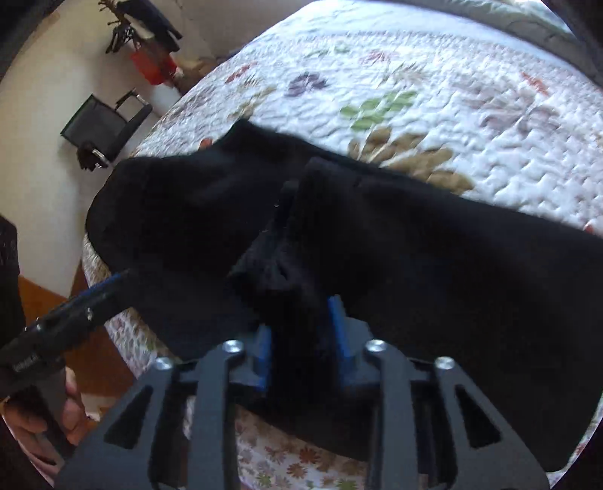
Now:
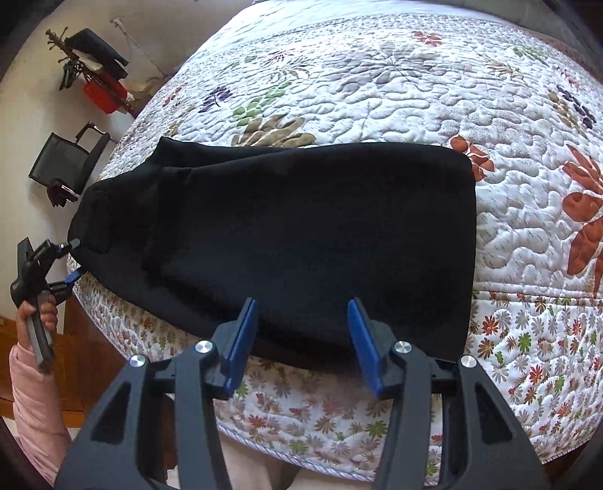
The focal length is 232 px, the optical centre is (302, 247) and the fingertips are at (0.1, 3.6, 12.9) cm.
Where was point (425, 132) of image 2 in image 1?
[569, 214]
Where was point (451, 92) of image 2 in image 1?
[579, 167]
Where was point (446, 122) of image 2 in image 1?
[581, 204]
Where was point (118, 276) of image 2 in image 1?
[149, 286]
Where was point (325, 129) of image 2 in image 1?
[481, 174]
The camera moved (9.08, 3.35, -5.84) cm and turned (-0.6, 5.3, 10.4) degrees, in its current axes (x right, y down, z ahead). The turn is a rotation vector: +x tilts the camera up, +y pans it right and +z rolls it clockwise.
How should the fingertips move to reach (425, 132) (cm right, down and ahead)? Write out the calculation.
Match in image 1: (569, 214)
Lens distortion: too large to triangulate
Depth ≈ 16.1 cm
Right of the camera ≈ 10.5 cm
Down from the camera ≈ -9.9 cm
From the fingertips = (right, down, depth) - fingertips = (10.5, -9.9, 16.1) - (0.1, 3.6, 12.9) = (10.4, -13.5, 3.2) cm
Between the fingers? no
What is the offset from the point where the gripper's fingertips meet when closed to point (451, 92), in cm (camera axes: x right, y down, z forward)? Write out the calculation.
Match in image 1: (579, 167)
Lens distortion: too large to triangulate
Depth ≈ 16.3 cm
Right of the camera ≈ 15.5 cm
Down from the camera ≈ -16.2 cm
From the fingertips = (right, down, depth) - fingertips = (15.5, -16.2, 16.3) - (0.1, 3.6, 12.9) = (15.4, -19.8, 3.4) cm
Between the fingers? no
